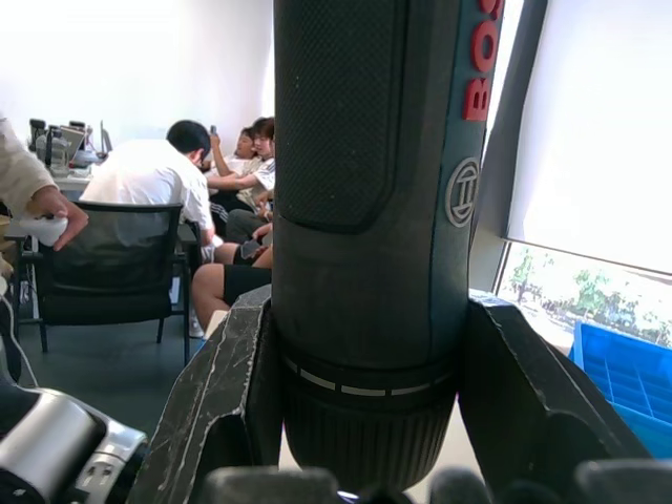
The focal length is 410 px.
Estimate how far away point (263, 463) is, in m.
0.06
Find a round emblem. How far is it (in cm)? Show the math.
Position in the image: (463, 184)
Edges: (456, 226), (467, 158)
Size in pixels = √((467 - 456)² + (226 - 158)²) = 69 px
Actual size ≈ 1.1 cm
Distance = focal length · actual size / size in pixels = 410 · 1.1 / 69 = 6.5 cm
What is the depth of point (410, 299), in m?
0.07
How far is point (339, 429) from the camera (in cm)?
8.0
